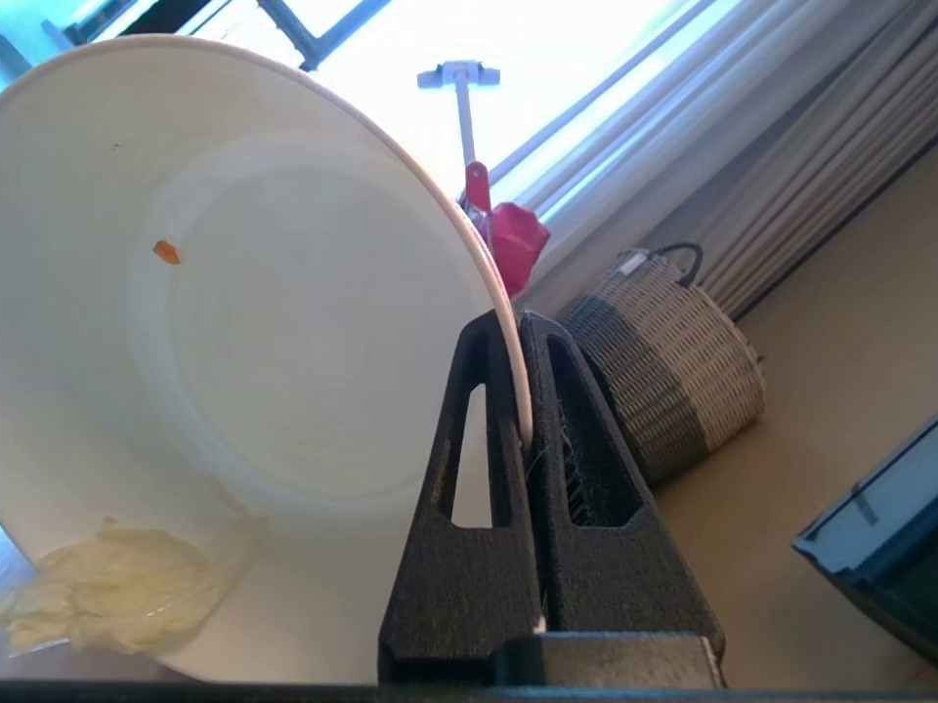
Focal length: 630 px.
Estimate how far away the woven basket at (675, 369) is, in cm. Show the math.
True size ≈ 43.8 cm
Edges: (618, 260), (716, 446)
Size in pixels = sqrt((716 - 618)^2 + (446 - 260)^2) = 210 px
Depth = focal length * true size / size in pixels = 630 * 43.8 / 210 = 131.4 cm
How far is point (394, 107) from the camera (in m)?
1.70
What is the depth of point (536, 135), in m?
1.60
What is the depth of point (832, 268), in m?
1.55
